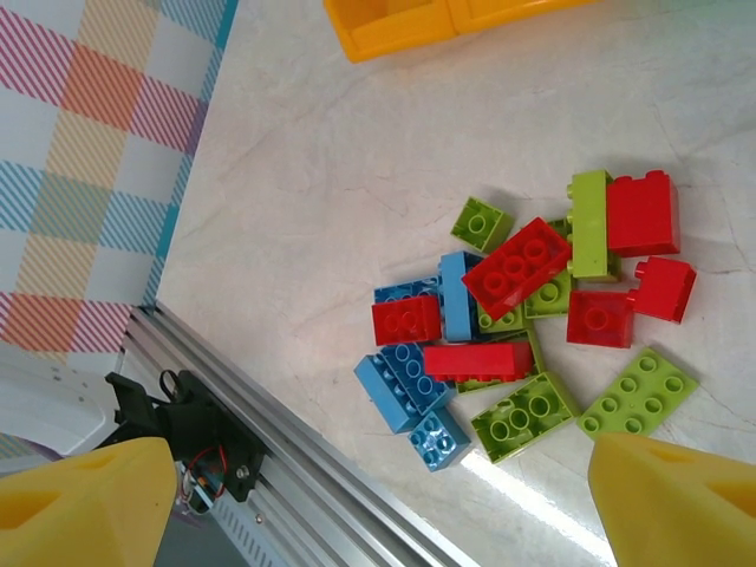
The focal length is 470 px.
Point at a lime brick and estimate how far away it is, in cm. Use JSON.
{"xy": [652, 386], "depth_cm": 26.1}
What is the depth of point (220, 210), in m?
0.614
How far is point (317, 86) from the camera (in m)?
0.514
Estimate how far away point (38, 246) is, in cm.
63.6
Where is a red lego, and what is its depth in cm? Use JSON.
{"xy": [642, 206], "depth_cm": 25.5}
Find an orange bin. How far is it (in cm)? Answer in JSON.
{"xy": [373, 28], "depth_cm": 40.0}
